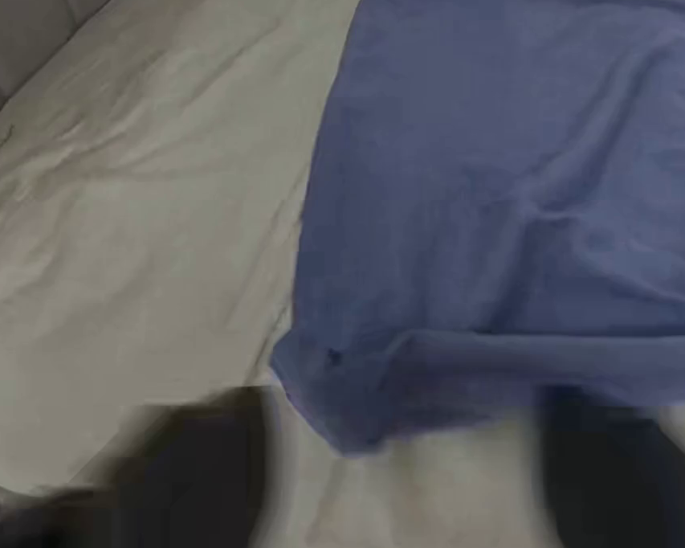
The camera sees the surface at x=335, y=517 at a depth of 17.6 cm.
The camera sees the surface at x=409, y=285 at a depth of 22.2 cm.
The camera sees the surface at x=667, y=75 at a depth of 27.8 cm.
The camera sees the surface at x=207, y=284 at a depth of 24.5 cm.
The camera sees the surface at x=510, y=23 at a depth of 34.3 cm.
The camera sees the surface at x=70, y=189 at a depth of 30.8 cm.
